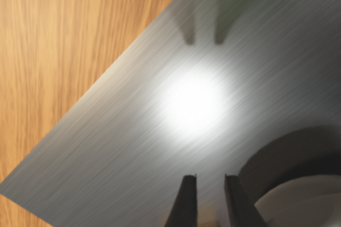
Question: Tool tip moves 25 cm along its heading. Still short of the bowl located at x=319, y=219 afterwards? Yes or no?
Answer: no

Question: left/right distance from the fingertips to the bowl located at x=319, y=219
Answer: 14.1 cm to the right

